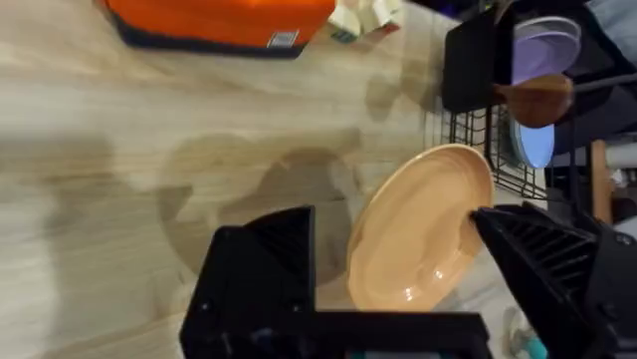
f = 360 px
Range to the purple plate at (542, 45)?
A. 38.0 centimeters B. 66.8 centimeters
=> B. 66.8 centimeters
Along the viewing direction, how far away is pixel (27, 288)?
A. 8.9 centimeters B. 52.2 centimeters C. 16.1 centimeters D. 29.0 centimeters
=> D. 29.0 centimeters
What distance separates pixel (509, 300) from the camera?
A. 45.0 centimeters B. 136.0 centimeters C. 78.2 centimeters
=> C. 78.2 centimeters
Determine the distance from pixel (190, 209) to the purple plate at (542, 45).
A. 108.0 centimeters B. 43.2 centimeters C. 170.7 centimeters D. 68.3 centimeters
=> D. 68.3 centimeters
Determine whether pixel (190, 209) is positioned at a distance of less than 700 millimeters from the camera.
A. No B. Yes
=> B. Yes
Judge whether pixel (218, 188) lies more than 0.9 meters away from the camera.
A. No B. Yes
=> A. No
